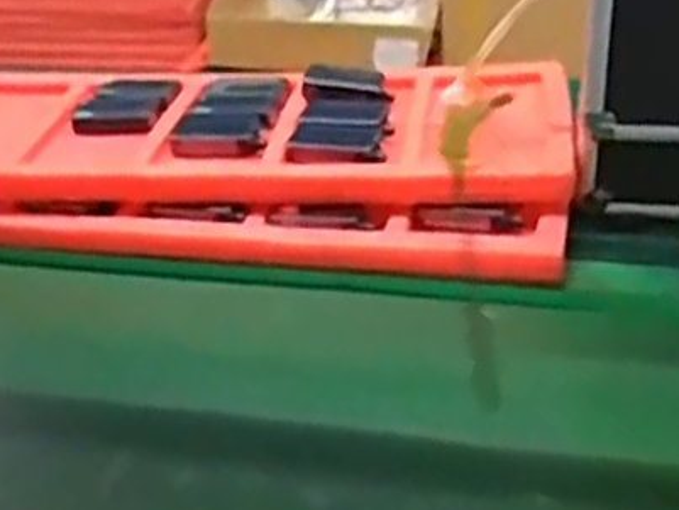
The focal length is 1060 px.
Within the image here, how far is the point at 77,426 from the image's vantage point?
0.65m

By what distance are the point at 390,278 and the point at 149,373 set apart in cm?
18.4

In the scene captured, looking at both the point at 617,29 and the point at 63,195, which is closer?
the point at 617,29

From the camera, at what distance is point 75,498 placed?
2.009ft

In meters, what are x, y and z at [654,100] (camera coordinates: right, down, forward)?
(0.208, -0.102, 0.708)

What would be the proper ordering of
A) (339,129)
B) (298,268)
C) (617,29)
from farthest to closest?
(339,129) → (298,268) → (617,29)

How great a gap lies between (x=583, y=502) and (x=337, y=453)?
0.14m

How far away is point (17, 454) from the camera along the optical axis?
0.65m

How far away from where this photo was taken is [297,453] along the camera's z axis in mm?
602

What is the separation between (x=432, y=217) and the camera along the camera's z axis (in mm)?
783

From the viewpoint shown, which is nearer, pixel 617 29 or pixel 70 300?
pixel 617 29

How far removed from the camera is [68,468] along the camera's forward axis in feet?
2.07

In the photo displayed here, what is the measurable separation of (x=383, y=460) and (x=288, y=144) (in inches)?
12.62

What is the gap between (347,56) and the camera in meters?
1.89

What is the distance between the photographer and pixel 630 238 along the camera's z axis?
77.8 cm

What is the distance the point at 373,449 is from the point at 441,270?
0.20 metres

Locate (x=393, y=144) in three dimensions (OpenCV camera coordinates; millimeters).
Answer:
(43, -88, 849)

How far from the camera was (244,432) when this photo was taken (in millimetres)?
621

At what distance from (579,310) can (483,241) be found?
8.9 cm

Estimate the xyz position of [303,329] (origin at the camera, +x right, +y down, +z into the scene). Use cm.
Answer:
(-2.5, 5.2, 72.9)

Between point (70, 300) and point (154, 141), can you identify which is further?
point (154, 141)

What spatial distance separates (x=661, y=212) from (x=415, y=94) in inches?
8.94

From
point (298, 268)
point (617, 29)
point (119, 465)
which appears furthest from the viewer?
point (298, 268)
